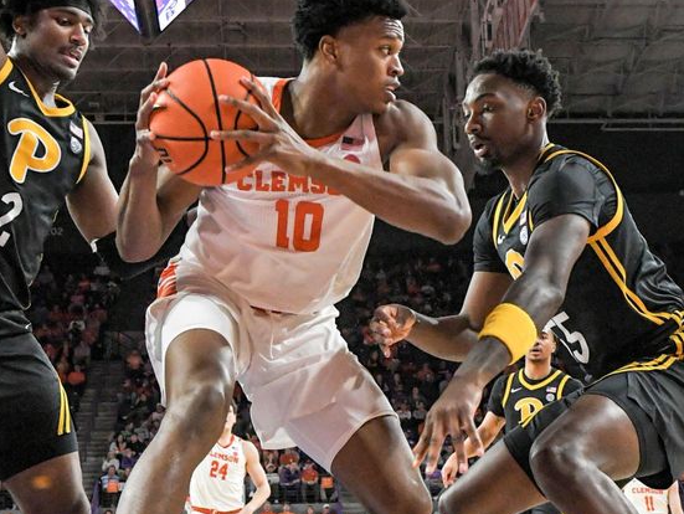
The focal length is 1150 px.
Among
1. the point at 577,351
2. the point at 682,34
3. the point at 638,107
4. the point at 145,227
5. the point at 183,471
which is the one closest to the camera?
the point at 183,471

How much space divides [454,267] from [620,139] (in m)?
4.72

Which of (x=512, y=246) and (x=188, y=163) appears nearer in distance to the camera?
(x=188, y=163)

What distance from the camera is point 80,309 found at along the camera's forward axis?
25117 mm

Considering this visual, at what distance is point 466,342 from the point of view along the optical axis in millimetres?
4765

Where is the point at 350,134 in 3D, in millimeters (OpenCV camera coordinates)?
(31, -441, 4145)

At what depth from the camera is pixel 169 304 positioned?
12.9 feet

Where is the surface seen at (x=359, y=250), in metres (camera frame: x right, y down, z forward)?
(0.06, -0.03, 4.27)

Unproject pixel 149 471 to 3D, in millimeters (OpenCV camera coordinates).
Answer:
(-529, 588, 3164)

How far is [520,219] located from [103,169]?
168 centimetres

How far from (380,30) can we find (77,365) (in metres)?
19.8

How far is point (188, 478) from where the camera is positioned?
3.24m

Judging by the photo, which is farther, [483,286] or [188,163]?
[483,286]

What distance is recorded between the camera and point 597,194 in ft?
14.5

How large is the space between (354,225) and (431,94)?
66.0 feet

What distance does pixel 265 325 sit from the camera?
400 centimetres

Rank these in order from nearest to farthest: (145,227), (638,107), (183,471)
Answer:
(183,471), (145,227), (638,107)

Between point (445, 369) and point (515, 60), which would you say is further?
point (445, 369)

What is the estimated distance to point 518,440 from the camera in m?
4.57

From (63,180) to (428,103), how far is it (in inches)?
812

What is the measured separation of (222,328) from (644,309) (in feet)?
5.70

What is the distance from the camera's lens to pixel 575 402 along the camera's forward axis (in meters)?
4.21

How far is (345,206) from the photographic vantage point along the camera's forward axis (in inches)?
162
